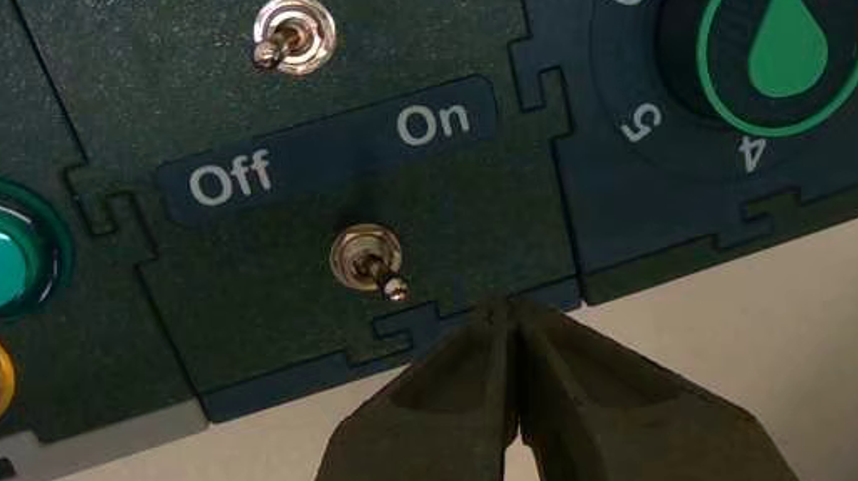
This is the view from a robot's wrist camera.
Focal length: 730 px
> If the green teardrop knob tows the top switch at pixel (295,35) behind it, which way is the pair heading in the image, right or left?
right
> Looking at this photo directly, which side of the picture is the top switch at pixel (295,35) on, right or left?
left
> A curtain is lowered over the photo from its top edge. Which of the bottom switch at pixel (368,263) or the green teardrop knob gets covered first?
the green teardrop knob
> Along the image's horizontal, which way should someone push the bottom switch at pixel (368,263) to move it toward the green teardrop knob, right or left?
right
> Which of the green teardrop knob or the bottom switch at pixel (368,263) would a wiper moving downward from the image's top border reach sooner?
the green teardrop knob
